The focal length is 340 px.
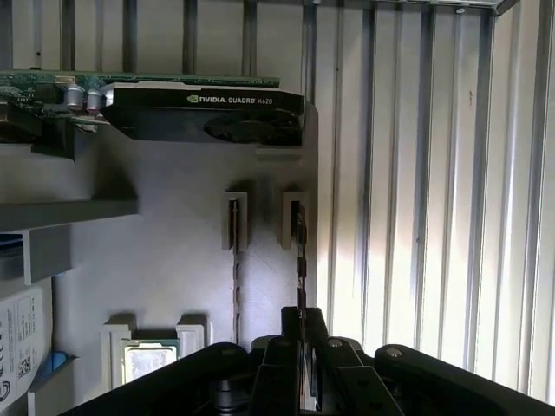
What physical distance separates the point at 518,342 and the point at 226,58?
28.0cm

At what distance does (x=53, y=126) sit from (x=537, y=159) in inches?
12.29

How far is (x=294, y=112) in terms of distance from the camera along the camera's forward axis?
152 millimetres

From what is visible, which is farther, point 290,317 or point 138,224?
point 138,224

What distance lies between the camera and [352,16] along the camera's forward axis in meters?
0.22

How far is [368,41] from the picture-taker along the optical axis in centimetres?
22.2

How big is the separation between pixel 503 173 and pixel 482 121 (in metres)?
0.04

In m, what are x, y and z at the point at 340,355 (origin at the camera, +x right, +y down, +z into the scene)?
(0.019, 0.045, 0.106)

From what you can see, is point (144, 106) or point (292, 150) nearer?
point (144, 106)

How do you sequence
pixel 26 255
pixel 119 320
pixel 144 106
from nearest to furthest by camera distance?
1. pixel 144 106
2. pixel 26 255
3. pixel 119 320

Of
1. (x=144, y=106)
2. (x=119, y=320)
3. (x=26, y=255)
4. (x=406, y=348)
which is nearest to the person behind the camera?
(x=406, y=348)

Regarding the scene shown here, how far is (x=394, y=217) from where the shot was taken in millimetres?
229

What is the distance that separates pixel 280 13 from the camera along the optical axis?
8.65 inches

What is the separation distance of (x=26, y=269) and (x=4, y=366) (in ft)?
0.17

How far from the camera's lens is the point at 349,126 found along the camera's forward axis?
22.5cm

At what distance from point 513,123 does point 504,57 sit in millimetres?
44

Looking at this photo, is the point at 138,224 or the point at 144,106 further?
the point at 138,224

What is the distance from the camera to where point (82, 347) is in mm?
224

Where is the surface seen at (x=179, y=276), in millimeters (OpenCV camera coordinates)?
(-65, 43, 223)

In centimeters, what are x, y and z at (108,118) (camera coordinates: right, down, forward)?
(-7.8, -4.3, 15.7)

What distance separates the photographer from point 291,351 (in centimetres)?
11.0

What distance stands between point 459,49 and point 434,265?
145mm

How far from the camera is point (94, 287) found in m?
0.22
